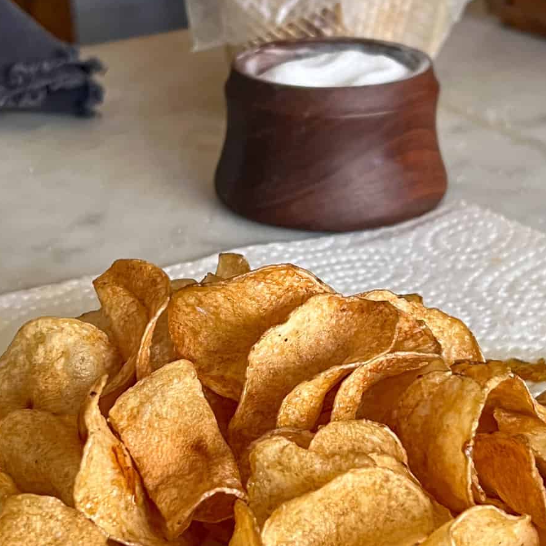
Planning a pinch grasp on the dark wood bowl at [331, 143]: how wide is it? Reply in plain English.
The physical width of the dark wood bowl at [331, 143] comes out to 2.9 inches.
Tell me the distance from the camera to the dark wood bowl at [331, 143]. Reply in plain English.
Measured from the camera, the dark wood bowl at [331, 143] is 26.3 inches away.
